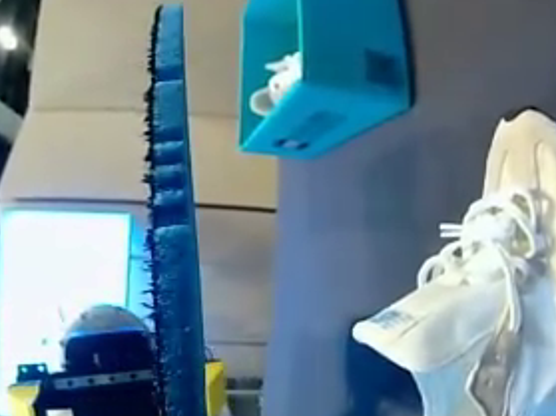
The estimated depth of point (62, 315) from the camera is 172 centimeters.
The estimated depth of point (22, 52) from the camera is 473 centimeters.
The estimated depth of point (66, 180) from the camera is 192 centimeters.
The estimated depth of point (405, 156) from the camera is 49 centimeters.
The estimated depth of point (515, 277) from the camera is 21 centimeters.
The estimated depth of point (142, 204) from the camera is 196 centimeters.
